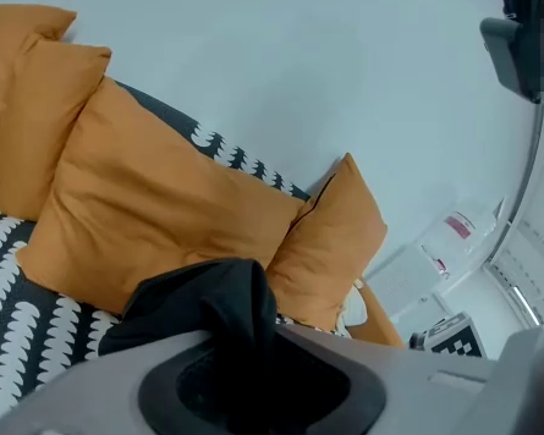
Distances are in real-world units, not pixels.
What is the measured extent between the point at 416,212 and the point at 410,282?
427 millimetres

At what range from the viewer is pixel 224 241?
34.1 centimetres

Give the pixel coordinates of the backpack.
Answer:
[219,304]

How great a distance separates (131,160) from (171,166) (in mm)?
66

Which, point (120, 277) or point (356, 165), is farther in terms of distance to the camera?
point (356, 165)

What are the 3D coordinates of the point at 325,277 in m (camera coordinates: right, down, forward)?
(0.173, 0.190, 0.555)

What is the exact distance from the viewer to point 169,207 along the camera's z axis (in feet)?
0.906

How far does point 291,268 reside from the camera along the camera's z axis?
0.514m

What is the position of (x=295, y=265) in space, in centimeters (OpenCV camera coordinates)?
(6.8, 13.9, 51.6)

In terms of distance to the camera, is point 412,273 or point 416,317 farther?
point 416,317

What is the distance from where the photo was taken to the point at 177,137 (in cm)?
32.3

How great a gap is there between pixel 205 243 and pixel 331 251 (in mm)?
376

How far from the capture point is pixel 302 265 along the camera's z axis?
0.522 meters

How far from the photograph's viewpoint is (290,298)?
51.1cm

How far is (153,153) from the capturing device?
0.878ft

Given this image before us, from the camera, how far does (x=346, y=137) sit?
0.546 m

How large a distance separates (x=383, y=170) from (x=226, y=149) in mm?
586

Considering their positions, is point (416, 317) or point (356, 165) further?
point (416, 317)
